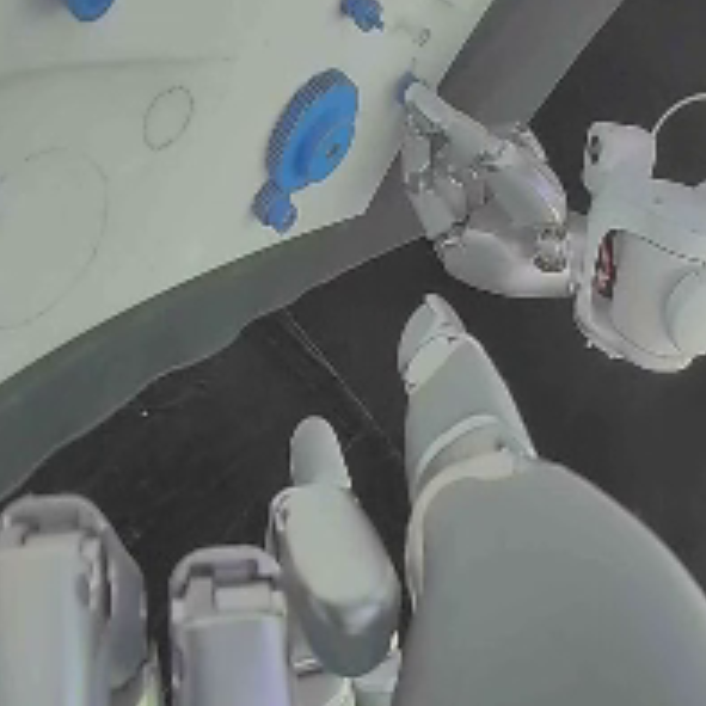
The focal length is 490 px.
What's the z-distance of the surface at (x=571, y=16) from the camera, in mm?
486
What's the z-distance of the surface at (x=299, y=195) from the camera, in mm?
330
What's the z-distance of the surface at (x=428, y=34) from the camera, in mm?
304
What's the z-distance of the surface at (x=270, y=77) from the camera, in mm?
223
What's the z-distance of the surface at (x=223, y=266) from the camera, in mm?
311
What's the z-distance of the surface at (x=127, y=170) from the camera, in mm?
187
